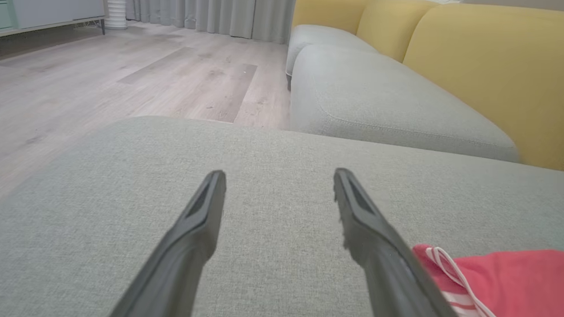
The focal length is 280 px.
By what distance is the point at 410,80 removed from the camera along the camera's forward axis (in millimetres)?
1043

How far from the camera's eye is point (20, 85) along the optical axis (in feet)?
4.417

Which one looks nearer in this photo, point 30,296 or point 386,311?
point 386,311

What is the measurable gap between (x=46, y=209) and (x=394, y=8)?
7.141 feet

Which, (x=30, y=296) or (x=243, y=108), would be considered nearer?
(x=30, y=296)

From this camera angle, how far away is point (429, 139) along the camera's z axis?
69.2cm

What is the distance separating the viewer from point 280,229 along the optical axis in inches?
10.62

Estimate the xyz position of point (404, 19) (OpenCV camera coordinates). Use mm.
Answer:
(744, -843, 1668)

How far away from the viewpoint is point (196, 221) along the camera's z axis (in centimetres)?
8.0

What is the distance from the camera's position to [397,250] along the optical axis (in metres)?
0.070

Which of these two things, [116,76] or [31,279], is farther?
[116,76]

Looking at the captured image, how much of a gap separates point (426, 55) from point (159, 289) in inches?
64.06

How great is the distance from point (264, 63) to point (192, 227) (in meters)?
2.659

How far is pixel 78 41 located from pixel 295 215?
284.0cm

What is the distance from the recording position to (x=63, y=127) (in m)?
1.076

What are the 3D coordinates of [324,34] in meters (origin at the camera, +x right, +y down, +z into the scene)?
(0.332, -0.964, 2.148)

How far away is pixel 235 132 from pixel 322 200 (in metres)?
0.202

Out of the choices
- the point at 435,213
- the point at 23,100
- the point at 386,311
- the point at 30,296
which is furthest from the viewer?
the point at 23,100

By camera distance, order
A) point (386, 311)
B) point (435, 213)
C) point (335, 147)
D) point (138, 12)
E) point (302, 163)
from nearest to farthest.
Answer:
point (386, 311) < point (435, 213) < point (302, 163) < point (335, 147) < point (138, 12)

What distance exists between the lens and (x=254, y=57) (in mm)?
2680

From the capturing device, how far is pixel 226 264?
23.0 centimetres

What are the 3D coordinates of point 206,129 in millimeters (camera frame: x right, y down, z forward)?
(-122, -47, 450)

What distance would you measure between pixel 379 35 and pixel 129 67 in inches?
70.55
